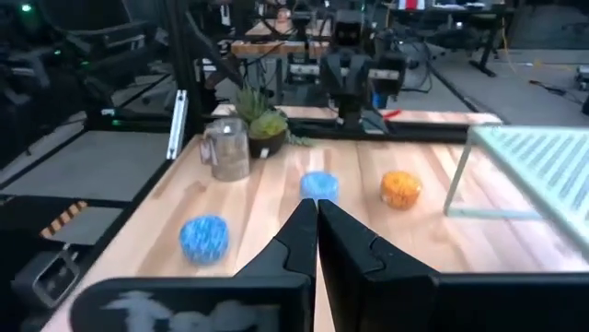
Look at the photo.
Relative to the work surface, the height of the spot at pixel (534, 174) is six inches.
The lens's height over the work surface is thirteen inches.
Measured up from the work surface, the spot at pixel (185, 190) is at zero inches.
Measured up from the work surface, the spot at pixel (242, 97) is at four inches.
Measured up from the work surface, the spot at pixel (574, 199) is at six inches.
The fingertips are ten inches off the work surface.
